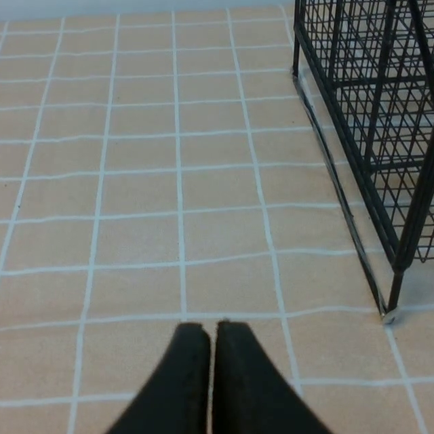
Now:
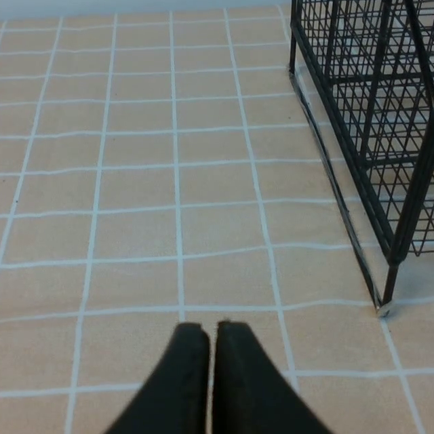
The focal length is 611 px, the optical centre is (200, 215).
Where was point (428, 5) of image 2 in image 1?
[433, 7]
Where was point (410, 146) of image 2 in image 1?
[415, 151]
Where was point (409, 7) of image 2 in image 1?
[414, 9]
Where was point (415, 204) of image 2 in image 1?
[420, 209]
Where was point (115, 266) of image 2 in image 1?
[117, 272]
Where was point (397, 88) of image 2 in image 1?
[401, 91]
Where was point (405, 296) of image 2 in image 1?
[410, 302]
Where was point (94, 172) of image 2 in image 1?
[96, 177]
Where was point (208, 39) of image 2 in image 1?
[211, 41]
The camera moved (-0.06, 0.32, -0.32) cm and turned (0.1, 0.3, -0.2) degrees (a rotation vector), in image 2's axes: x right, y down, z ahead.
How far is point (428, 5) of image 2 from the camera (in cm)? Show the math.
In image 1: (433, 7)
Lens distortion: small
Without the rotation = (433, 7) rotated by (-0.1, -0.3, 0.2) degrees = (430, 9)
Shift in y = 9 - 5 = 4 px, too small to triangulate
Depth by eye: about 54.4 cm
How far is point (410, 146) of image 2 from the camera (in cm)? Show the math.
In image 1: (415, 151)
Lens distortion: small
Without the rotation = (415, 151) rotated by (-0.1, -0.3, 0.2) degrees = (412, 153)
Shift in y = 153 - 146 = 7 px, too small to triangulate
Depth by eye: about 38.9 cm
